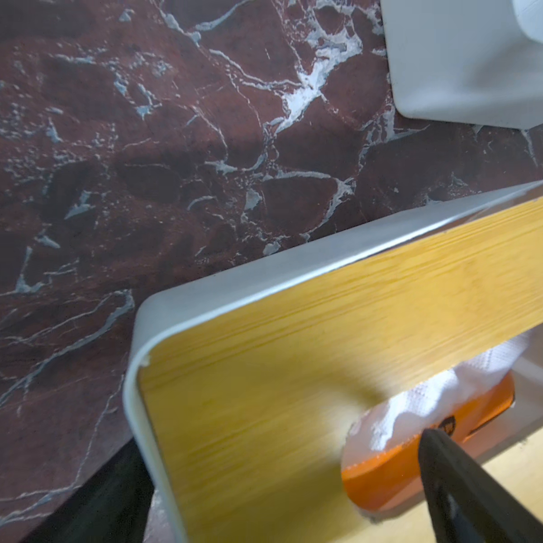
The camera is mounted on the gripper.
Only counting the approach direction, the orange pack at (389, 473) is forward of the fingertip plane by 8 millimeters.
The gripper's vertical error to the orange pack at (389, 473), expressed in its own frame, is 29 millimeters down.
Relative to the end effector, the orange pack at (389, 473) falls on the right.
